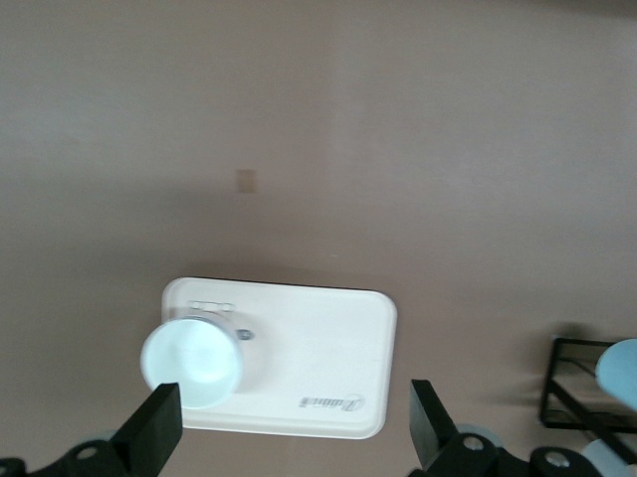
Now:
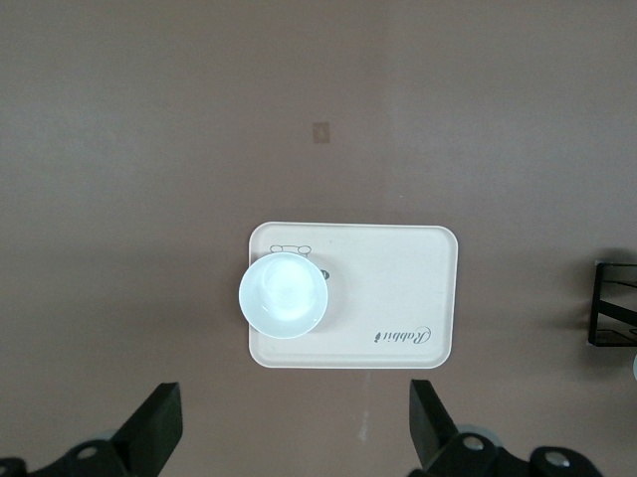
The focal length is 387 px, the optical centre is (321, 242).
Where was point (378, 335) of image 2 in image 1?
[305, 400]
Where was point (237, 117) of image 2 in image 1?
[152, 160]
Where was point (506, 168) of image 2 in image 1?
[456, 229]
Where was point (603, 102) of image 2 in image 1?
[574, 160]
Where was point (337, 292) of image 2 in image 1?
[262, 354]
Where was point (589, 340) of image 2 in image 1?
[540, 418]
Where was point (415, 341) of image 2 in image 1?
[346, 408]
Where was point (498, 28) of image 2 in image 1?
[455, 69]
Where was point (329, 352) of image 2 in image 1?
[252, 414]
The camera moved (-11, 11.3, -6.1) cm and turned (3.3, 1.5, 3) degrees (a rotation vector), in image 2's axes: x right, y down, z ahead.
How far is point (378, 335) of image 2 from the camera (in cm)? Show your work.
In image 1: (305, 400)
Lens distortion: small
With the camera's turn undone = (305, 400) rotated by (-3.3, -1.5, -3) degrees = (303, 428)
Disparity in y = 428 - 335 = 93 px
Pixels from centre = 428 - 242 = 186 px
Depth = (focal length · move down - pixels from centre · move ahead) / disparity = (387 · 11.3 - 186 · (-6.1)) / 93 = (4373.1 - (-1134.6)) / 93 = 5507.7 / 93 = 59.2 cm
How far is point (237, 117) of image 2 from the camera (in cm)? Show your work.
In image 1: (152, 160)
Lens distortion: small
With the camera's turn undone = (152, 160) rotated by (-3.3, -1.5, -3) degrees = (138, 191)
Disparity in x = 138 - 237 = -99 px
Pixels from centre = 138 - 321 = -183 px
Depth = (focal length · move right - pixels from centre · move ahead) / disparity = (387 · (-11) - (-183) · (-6.1)) / (-99) = (-4257 - 1116.3) / (-99) = -5373.3 / (-99) = 54.3 cm
